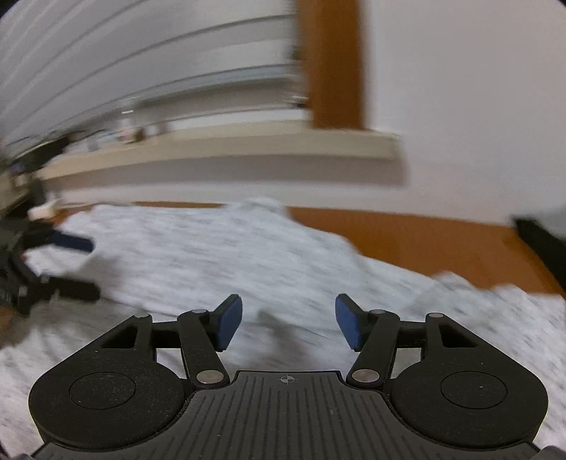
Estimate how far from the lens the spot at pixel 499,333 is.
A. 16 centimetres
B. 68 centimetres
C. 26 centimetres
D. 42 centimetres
A.
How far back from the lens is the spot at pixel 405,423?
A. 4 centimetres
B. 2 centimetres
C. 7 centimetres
A.
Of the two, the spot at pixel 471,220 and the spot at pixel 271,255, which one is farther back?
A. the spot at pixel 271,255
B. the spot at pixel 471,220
B.
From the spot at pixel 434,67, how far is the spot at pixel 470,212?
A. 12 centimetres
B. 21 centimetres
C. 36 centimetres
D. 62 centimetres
B.
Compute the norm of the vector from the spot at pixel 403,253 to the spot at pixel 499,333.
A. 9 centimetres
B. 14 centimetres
B.
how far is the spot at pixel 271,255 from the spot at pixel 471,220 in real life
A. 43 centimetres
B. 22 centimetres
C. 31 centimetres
C.
